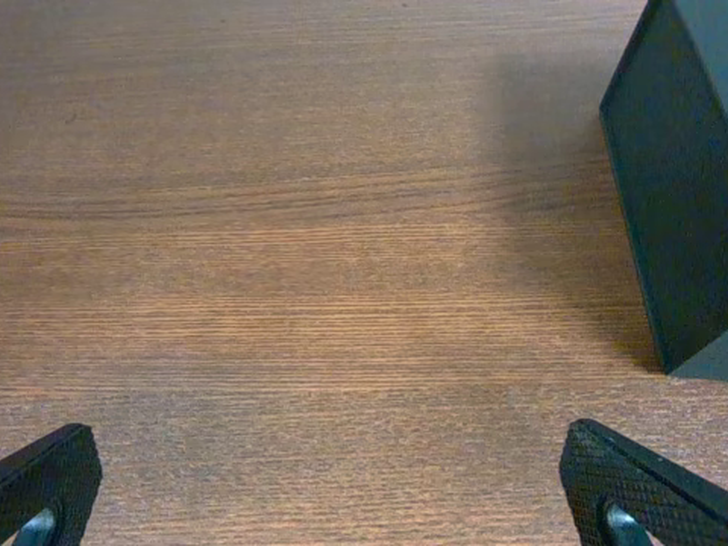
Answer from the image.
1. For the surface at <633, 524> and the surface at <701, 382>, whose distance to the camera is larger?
the surface at <701, 382>
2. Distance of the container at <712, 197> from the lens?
about 203 millimeters
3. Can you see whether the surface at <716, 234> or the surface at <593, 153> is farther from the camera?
the surface at <593, 153>
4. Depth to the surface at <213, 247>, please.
about 271 millimeters
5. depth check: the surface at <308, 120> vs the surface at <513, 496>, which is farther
the surface at <308, 120>
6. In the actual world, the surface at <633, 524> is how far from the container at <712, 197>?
about 169 millimeters
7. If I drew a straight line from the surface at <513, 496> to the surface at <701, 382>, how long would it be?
about 103 millimeters
